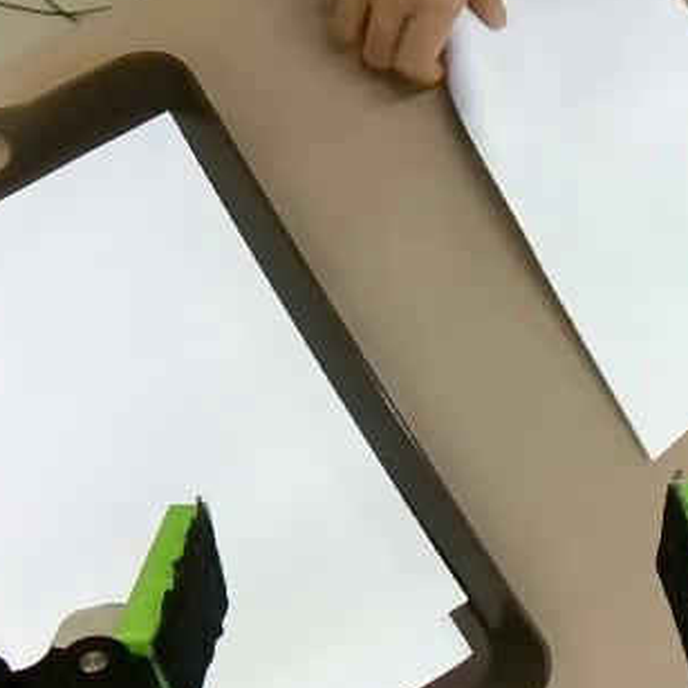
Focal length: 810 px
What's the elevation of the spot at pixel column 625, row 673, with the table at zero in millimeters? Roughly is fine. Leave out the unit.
0
